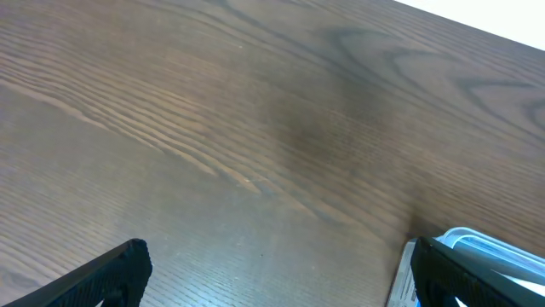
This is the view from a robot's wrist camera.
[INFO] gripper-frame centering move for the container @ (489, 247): 25.6 cm right, 17.1 cm down
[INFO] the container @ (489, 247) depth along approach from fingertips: 17.3 cm
